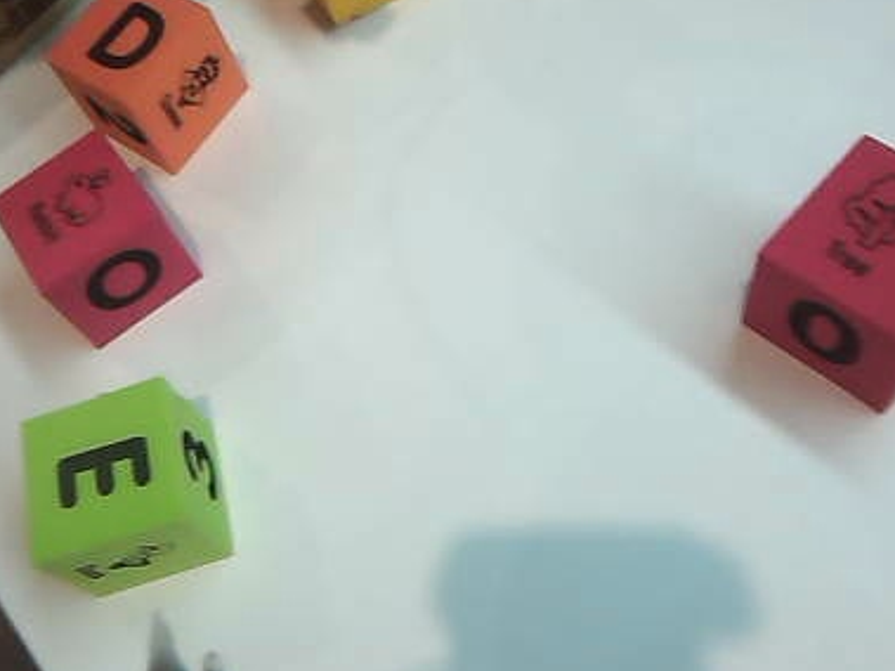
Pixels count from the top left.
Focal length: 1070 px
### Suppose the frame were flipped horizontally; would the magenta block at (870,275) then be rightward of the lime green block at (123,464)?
No

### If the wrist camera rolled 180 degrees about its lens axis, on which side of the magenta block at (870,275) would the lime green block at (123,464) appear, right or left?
Right

